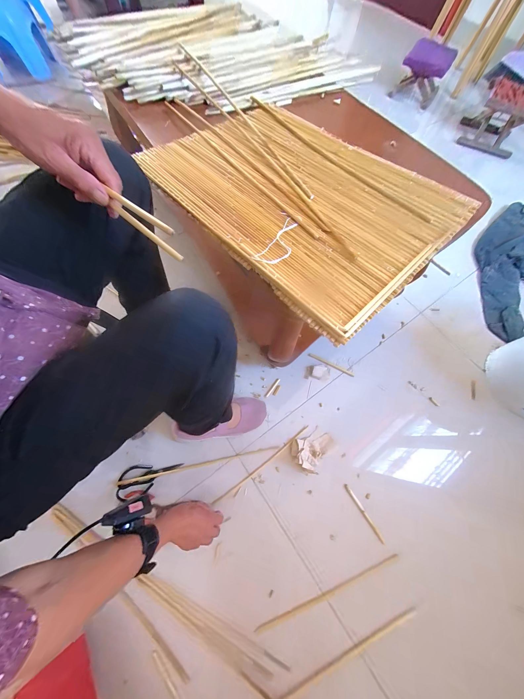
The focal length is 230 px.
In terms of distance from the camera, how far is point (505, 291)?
0.887m

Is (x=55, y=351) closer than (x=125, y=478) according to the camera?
Yes

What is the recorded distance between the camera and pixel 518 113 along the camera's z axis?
1.170 m

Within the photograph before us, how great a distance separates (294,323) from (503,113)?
1.869 meters

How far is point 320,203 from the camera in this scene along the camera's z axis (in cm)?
44.1

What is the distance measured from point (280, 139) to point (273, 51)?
1.357 feet

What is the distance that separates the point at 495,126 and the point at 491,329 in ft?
4.479

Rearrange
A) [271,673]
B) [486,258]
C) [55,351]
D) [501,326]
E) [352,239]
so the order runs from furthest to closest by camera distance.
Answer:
[486,258]
[501,326]
[271,673]
[352,239]
[55,351]

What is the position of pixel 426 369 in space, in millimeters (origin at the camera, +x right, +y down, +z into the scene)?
(523, 63, 720)

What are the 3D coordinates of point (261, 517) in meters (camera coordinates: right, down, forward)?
(0.000, 0.424, 0.573)

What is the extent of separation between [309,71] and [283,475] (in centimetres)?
112.8

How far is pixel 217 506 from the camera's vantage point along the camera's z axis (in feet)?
1.857

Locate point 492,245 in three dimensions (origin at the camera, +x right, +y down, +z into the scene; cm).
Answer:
(96.2, -43.5, 94.9)

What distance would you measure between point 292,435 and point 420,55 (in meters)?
1.998

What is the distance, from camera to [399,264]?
0.387 m

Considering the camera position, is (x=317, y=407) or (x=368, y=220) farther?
(x=317, y=407)

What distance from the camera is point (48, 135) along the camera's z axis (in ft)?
0.796

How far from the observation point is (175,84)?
1.825 ft

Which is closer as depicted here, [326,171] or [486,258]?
[326,171]

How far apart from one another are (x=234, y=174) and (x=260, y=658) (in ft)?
3.308

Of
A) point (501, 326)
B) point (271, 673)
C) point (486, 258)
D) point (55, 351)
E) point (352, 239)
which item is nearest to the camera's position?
point (55, 351)

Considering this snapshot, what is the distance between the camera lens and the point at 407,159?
574 mm

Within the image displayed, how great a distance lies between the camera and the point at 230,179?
0.441m
